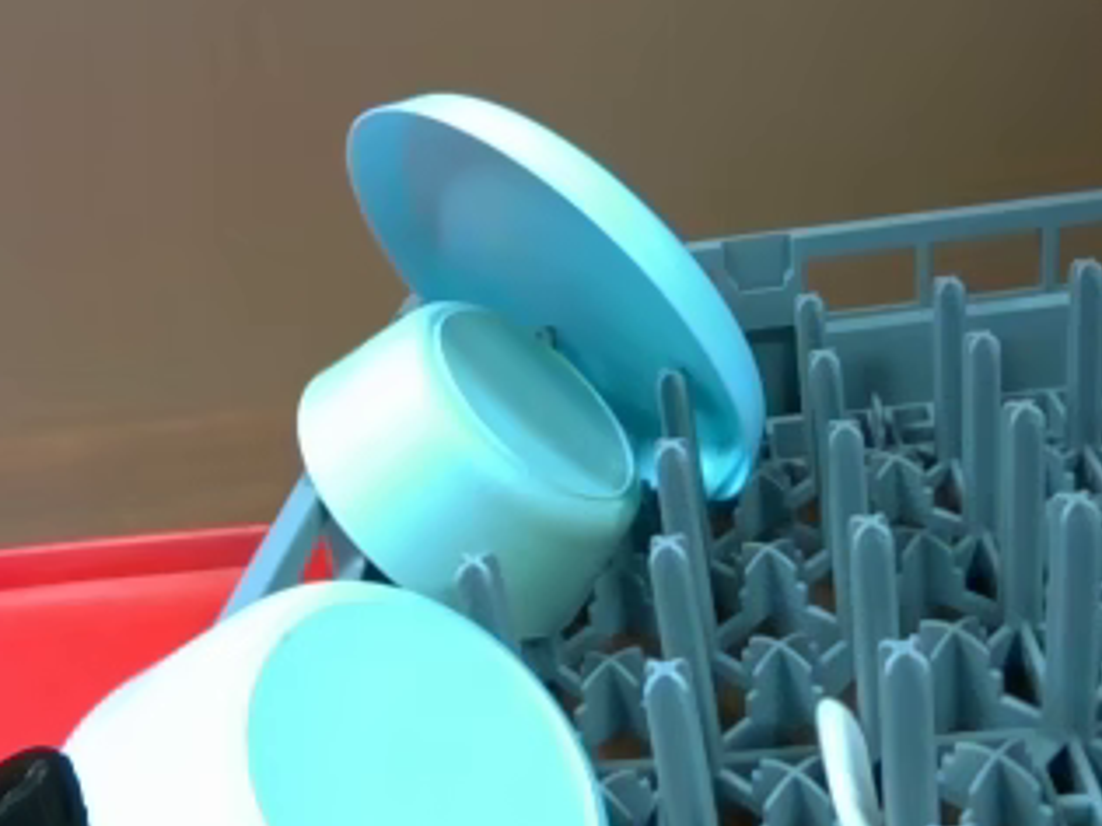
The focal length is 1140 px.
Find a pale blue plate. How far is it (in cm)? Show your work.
Pixel: (537, 222)
Edge pixels: (366, 115), (760, 429)
Size in the image = √((760 - 366)² + (429 - 115)²) = 504 px
Real size ≈ 16.0 cm
Depth = focal length × real size / size in the image = 1140 × 16.0 / 504 = 36.2 cm
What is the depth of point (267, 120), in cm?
58.3
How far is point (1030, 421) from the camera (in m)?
0.34
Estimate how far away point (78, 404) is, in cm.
65.9
